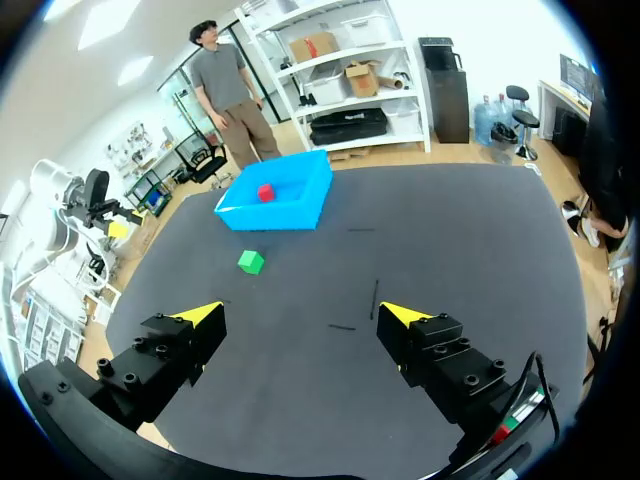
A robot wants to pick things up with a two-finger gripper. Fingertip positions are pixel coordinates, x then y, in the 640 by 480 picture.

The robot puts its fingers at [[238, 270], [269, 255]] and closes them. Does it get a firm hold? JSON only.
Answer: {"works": true}

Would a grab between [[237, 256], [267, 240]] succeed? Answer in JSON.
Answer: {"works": false, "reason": "misses"}

